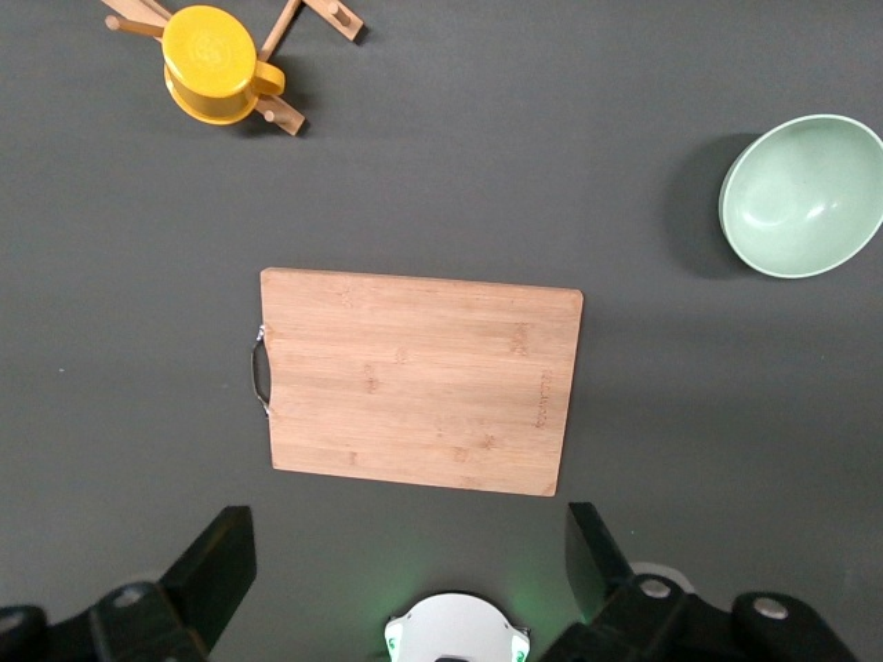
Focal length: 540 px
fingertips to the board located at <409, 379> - 411 mm
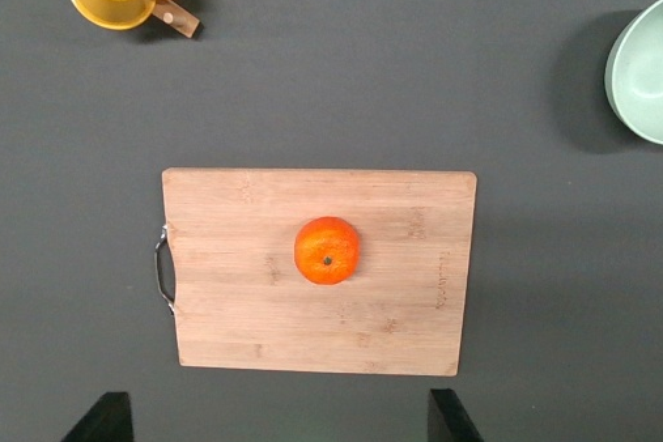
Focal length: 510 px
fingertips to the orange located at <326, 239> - 335 mm
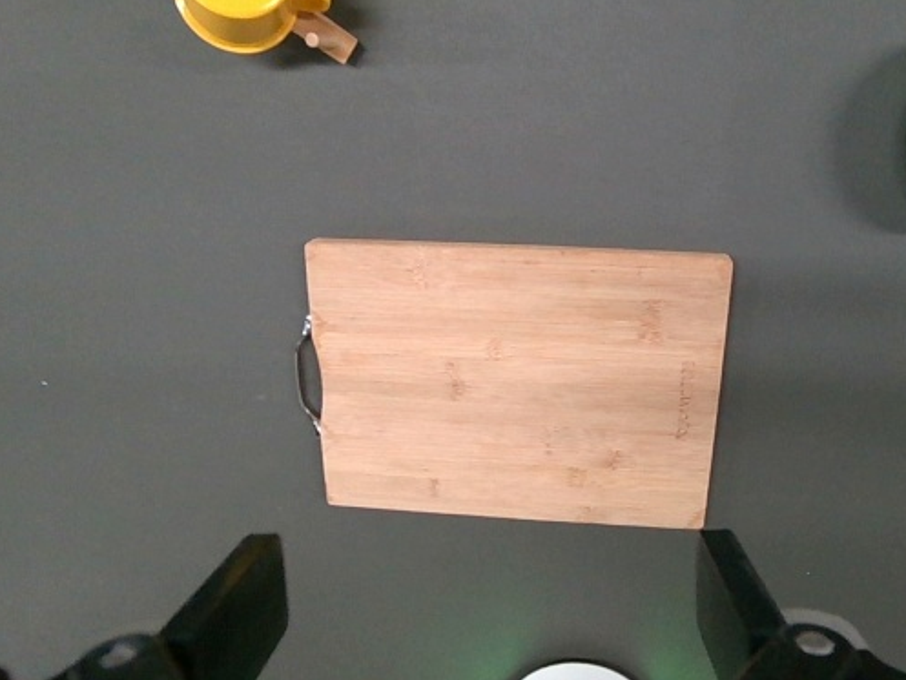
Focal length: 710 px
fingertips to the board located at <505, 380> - 408 mm
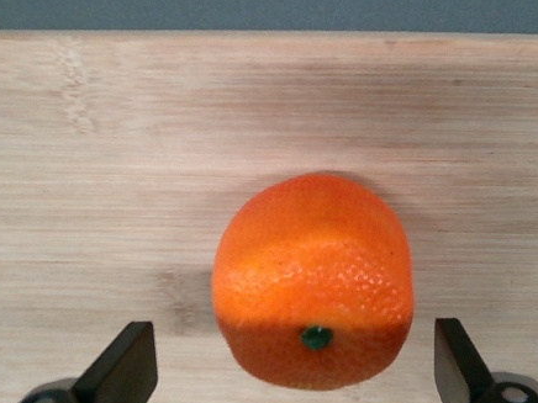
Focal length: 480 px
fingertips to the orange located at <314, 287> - 42 mm
